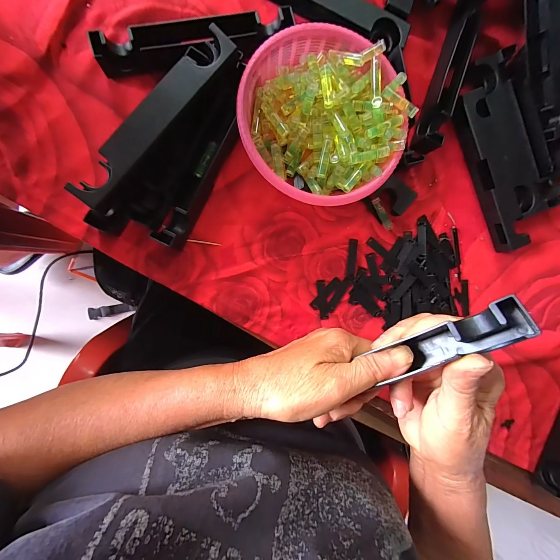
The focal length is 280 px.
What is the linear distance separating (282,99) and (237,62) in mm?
56

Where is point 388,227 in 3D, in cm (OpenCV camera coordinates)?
(13.0, -6.3, 34.2)

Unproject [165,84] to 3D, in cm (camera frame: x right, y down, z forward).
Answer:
(-10.2, -17.4, 25.4)

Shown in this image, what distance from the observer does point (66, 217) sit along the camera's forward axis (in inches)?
11.36

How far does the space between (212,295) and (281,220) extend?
4.56 inches

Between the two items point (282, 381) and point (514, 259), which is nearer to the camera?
point (282, 381)

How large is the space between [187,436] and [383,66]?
0.388 meters

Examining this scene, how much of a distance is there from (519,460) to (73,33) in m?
0.723

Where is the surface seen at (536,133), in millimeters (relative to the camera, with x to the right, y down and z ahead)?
(313, -178, 347)

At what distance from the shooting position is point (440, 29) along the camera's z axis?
0.349 meters

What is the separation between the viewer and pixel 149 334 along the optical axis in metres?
0.367

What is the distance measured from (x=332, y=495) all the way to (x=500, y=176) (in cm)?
38.6

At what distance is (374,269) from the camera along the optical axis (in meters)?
0.345

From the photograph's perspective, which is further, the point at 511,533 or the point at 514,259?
the point at 511,533

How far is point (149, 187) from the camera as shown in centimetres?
28.1

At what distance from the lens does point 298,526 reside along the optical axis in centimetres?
18.6

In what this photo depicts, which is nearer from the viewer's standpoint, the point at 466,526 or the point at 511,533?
the point at 466,526

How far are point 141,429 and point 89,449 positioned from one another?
0.038 metres

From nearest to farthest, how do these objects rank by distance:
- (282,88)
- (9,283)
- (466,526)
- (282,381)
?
1. (282,381)
2. (466,526)
3. (282,88)
4. (9,283)

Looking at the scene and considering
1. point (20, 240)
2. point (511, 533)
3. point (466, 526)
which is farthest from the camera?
point (511, 533)

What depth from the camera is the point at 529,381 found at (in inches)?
15.06

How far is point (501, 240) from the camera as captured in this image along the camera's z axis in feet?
1.173

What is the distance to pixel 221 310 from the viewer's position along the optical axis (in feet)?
1.035
